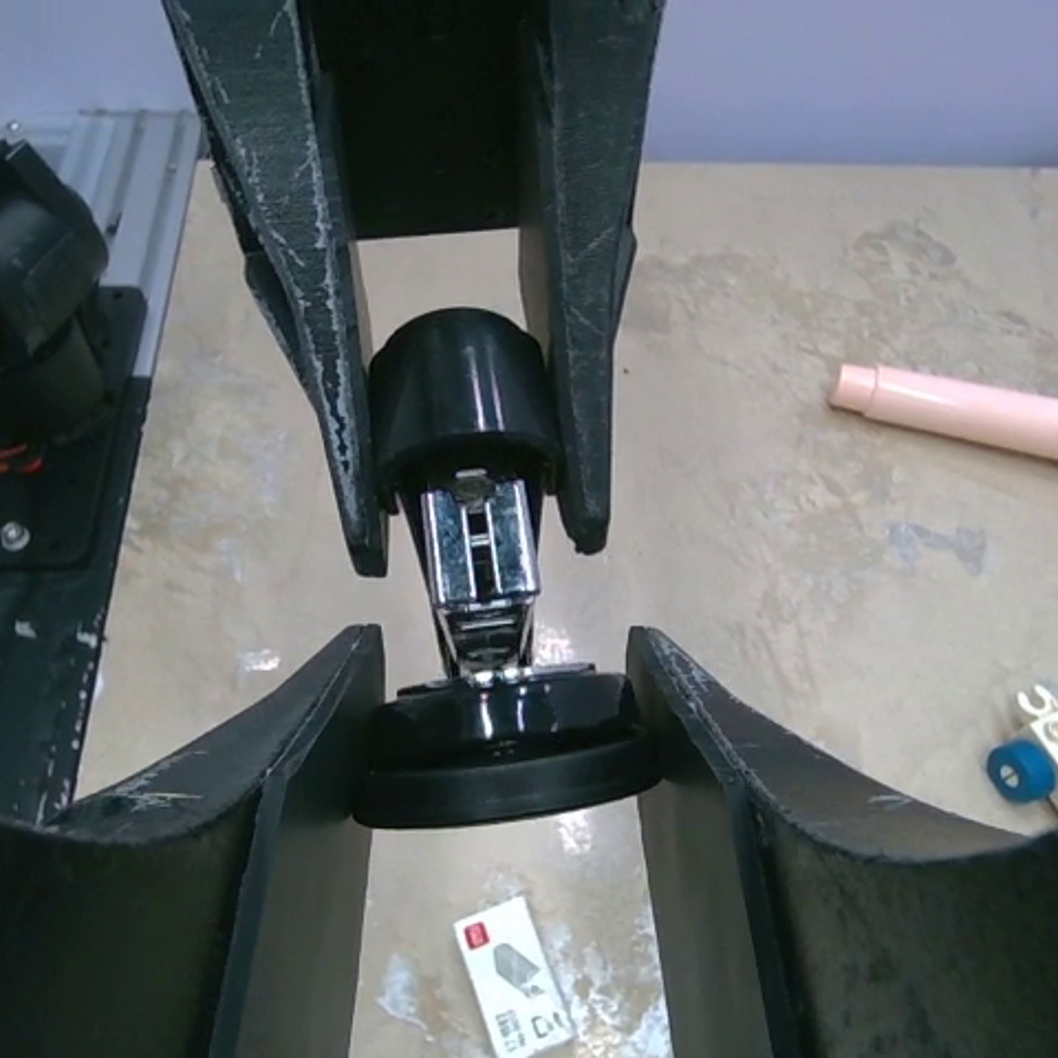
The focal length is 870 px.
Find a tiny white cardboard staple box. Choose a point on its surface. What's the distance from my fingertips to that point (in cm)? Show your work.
Where the fingertips would meet: at (509, 646), depth ≈ 14.9 cm
Tiny white cardboard staple box: at (508, 968), depth ≈ 33.3 cm
Ahead = object depth - fingertip depth = 33.3 - 14.9 = 18.4 cm
Right of the fingertips ≈ -0.2 cm
Down from the fingertips ≈ 14.7 cm
Distance = √(ahead² + right² + down²) = √(18.4² + (-0.2)² + 14.7²) = 23.6 cm
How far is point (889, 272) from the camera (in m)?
0.599
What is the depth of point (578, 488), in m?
0.129
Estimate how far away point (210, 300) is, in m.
0.542
